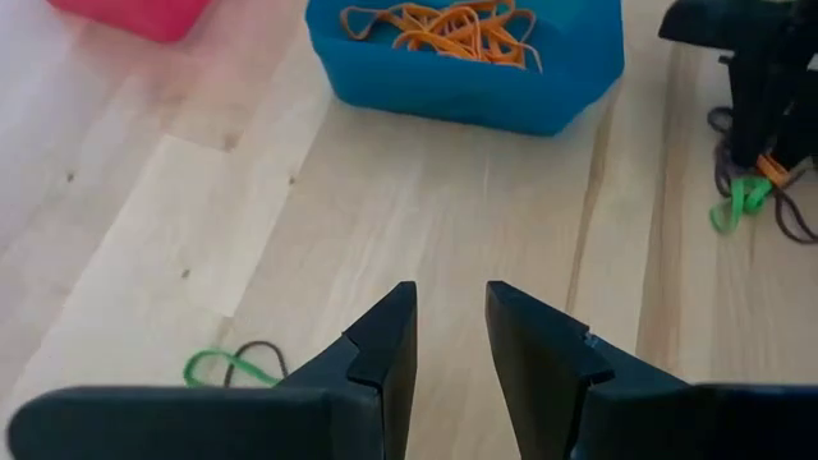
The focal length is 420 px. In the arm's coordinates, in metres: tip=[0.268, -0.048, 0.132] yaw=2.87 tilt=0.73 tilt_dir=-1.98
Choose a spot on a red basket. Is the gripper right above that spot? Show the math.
Red basket: at (160, 19)
Going straight down, the gripper lands at: (401, 355)
Gap right in the image ≈ -0.170 m
Gap up in the image ≈ 0.215 m
Image right, in the arm's axes = (cos(yaw), sin(yaw)) = (cos(2.87), sin(2.87)) = (-0.963, 0.268)
Image up, in the arm's axes = (-sin(yaw), cos(yaw)) = (-0.268, -0.963)
Move = gap right · image right + gap up · image up = -0.170 · (-0.963, 0.268) + 0.215 · (-0.268, -0.963) = (0.106, -0.253) m
New position = tip + move = (0.268, -0.048) + (0.106, -0.253) = (0.374, -0.301) m
Length of the move = √(0.106² + (-0.253)²) = 0.274 m
Lined up (within 0.02 m)? 0.274 ≥ 0.02, so no
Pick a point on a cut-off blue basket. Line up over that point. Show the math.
Cut-off blue basket: at (422, 83)
Going straight down, the gripper lands at: (401, 355)
Gap right in the image ≈ 0.006 m
Gap up in the image ≈ 0.156 m
Image right, in the arm's axes = (cos(yaw), sin(yaw)) = (cos(2.87), sin(2.87)) = (-0.963, 0.268)
Image up, in the arm's axes = (-sin(yaw), cos(yaw)) = (-0.268, -0.963)
Move = gap right · image right + gap up · image up = 0.006 · (-0.963, 0.268) + 0.156 · (-0.268, -0.963) = (-0.048, -0.149) m
New position = tip + move = (0.268, -0.048) + (-0.048, -0.149) = (0.220, -0.197) m
Length of the move = √((-0.048)² + (-0.149)²) = 0.157 m
Lined up before moving (within 0.02 m)? 0.157 ≥ 0.02, so no
